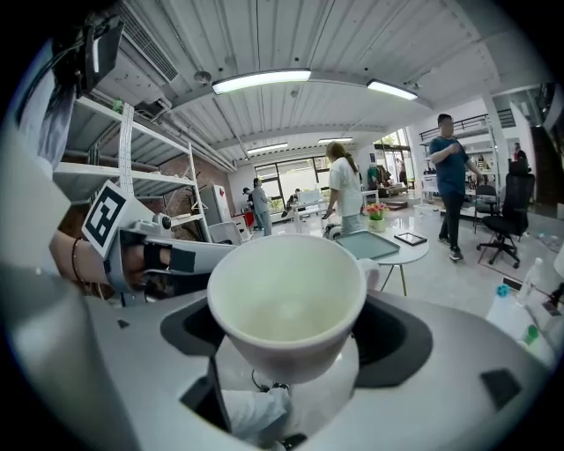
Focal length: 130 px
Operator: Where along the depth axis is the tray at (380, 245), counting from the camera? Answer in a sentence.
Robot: The tray at (380, 245) lies at roughly 0.59 m from the camera.
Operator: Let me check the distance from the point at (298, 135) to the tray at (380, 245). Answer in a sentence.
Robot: Measured in 3D, the distance from the point at (298, 135) to the tray at (380, 245) is 4.10 m.
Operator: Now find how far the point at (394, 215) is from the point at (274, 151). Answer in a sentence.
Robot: In the real scene, the point at (274, 151) and the point at (394, 215) are separated by 4.53 m, point to point.
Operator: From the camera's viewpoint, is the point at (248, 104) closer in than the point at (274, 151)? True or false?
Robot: True.
